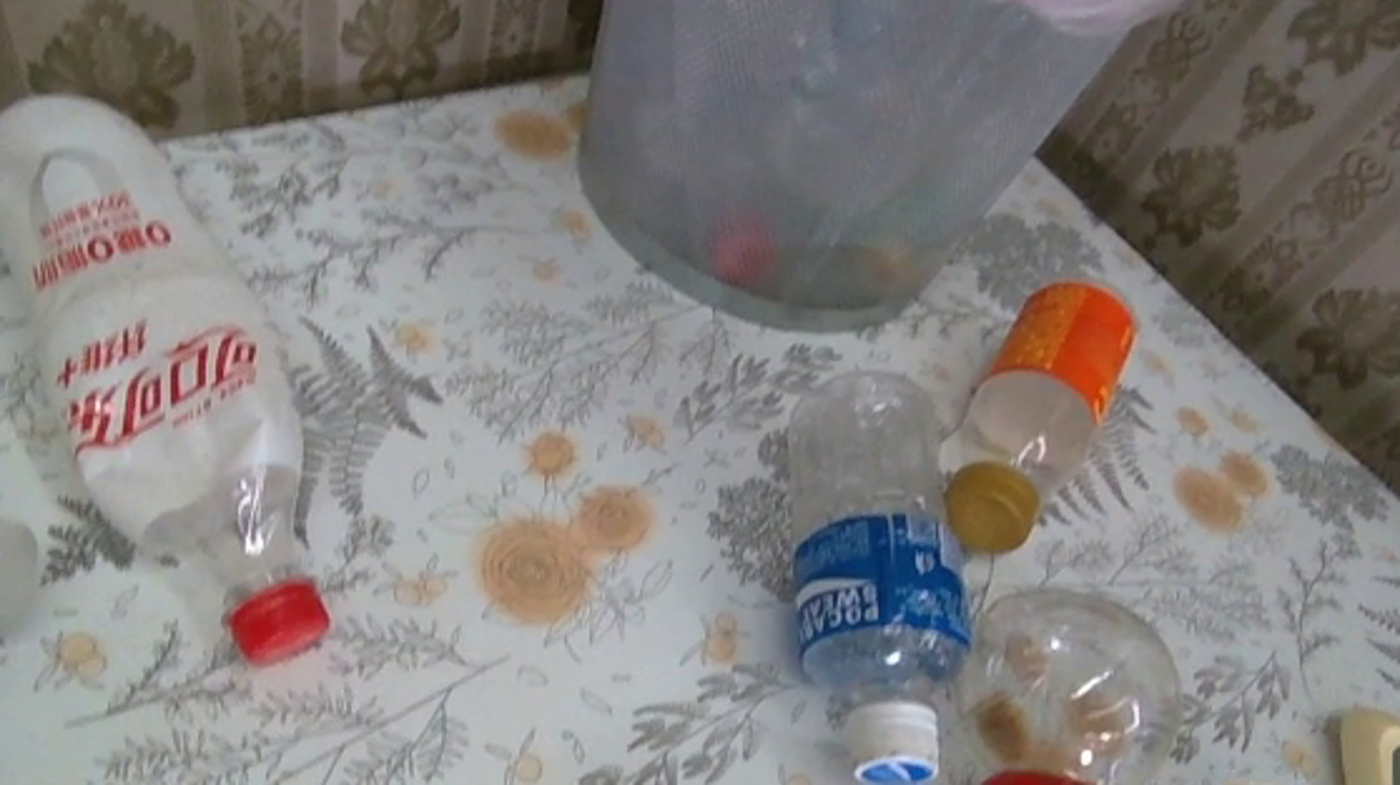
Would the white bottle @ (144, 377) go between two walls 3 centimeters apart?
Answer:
no
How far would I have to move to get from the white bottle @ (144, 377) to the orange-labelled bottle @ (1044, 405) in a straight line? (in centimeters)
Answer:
36.8
